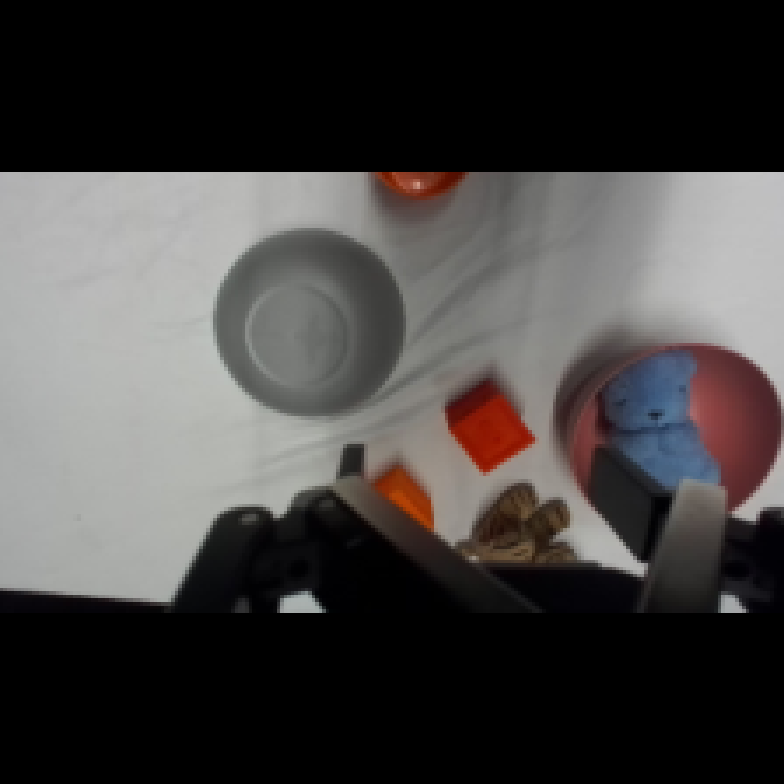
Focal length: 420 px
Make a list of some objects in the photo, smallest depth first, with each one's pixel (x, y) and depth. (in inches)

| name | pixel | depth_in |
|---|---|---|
| gray bowl | [309, 323] | 13.5 |
| blue teddy bear | [649, 404] | 14.4 |
| orange block | [481, 421] | 14.9 |
| pink bowl | [740, 418] | 15.7 |
| orange block | [400, 488] | 15.8 |
| brown striped plush toy | [516, 530] | 17.3 |

